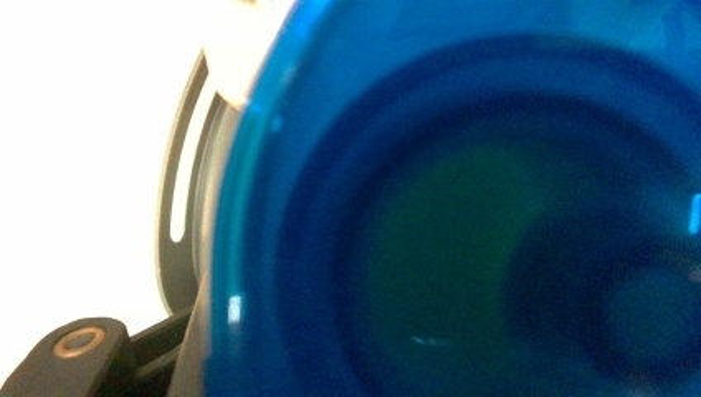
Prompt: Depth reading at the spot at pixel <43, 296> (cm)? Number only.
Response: 22

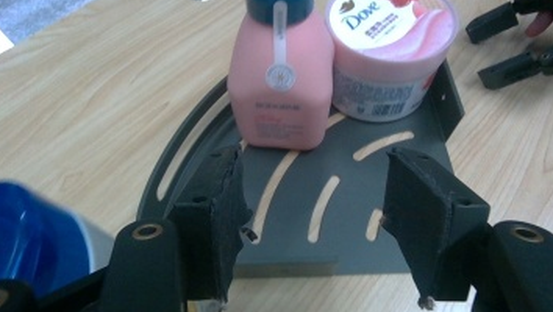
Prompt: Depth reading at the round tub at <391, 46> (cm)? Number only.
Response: 23

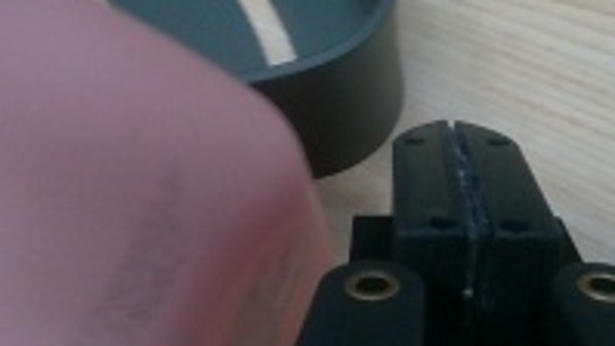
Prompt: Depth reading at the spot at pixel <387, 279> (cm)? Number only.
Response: 7

